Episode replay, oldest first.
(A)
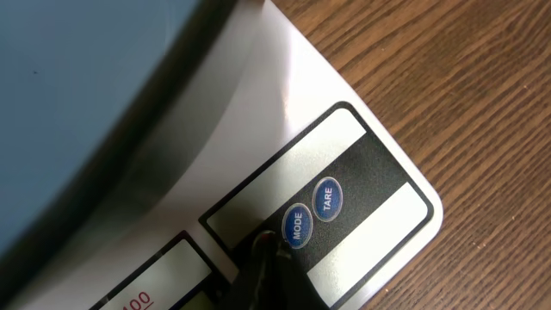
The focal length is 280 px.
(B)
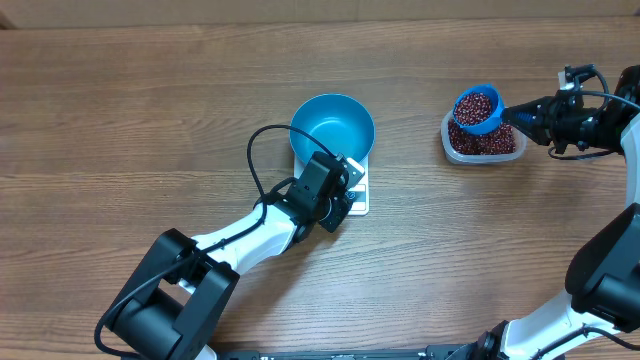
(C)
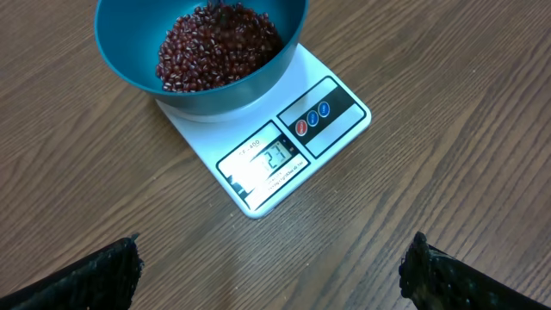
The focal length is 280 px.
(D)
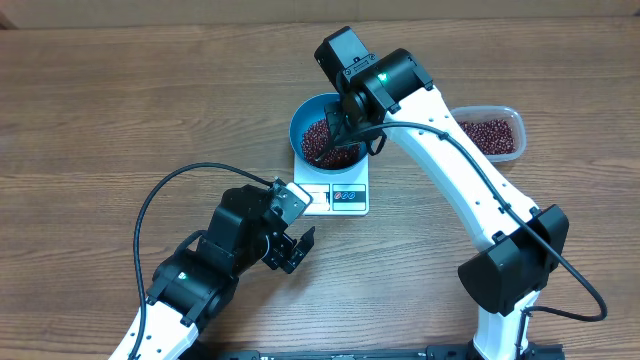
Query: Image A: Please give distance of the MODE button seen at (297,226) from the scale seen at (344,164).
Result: The distance from the MODE button seen at (297,226) to the scale seen at (344,164) is 2.8 cm.
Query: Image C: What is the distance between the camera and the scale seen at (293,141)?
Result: The camera sees the scale seen at (293,141) at a depth of 25.8 cm.
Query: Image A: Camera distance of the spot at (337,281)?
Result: From where the picture was taken, the spot at (337,281) is about 9.9 cm away.
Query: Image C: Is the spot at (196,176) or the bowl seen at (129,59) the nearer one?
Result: Measured from the camera, the closer of the spot at (196,176) and the bowl seen at (129,59) is the bowl seen at (129,59).
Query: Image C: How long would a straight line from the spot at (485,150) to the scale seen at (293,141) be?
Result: Between the spot at (485,150) and the scale seen at (293,141), the distance is 18.0 cm.
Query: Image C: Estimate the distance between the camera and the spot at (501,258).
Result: The distance from the camera to the spot at (501,258) is 22.8 cm.
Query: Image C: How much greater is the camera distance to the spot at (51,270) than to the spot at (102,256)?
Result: With the spot at (102,256) set to zero depth, the spot at (51,270) sits at 17.4 cm.
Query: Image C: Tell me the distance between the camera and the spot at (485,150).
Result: The camera's distance to the spot at (485,150) comes out to 25.9 cm.
